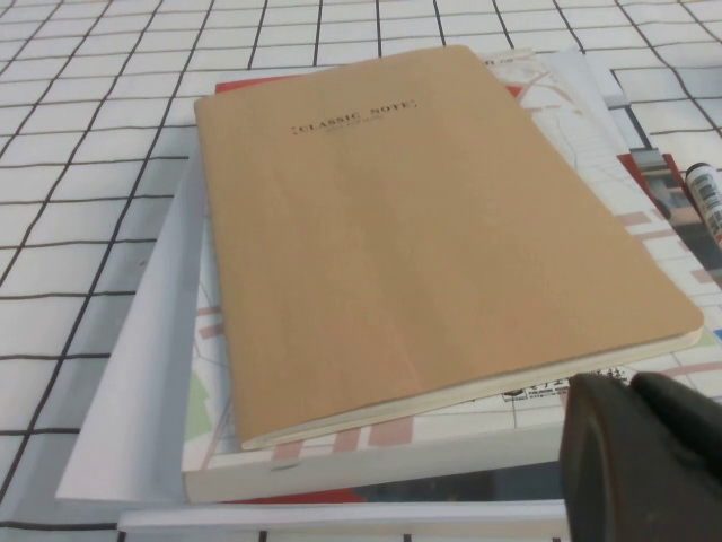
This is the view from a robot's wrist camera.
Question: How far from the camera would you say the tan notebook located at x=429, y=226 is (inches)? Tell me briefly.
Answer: It's roughly 11.1 in from the lens.

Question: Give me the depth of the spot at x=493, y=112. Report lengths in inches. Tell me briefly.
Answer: Roughly 13.5 in from the viewpoint.

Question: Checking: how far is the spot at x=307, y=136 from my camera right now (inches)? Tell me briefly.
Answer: Close to 13.6 in.

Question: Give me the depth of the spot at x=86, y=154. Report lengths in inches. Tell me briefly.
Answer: Its depth is about 17.6 in.

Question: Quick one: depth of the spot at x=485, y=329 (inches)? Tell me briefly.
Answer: 9.3 in from the camera.

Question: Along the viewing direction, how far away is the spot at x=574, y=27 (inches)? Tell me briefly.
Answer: It's about 21.2 in away.

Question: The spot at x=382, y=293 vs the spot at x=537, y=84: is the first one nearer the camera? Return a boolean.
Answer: true

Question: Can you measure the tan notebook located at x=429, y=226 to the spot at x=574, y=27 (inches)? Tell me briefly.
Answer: About 13.3 in, straight-line.

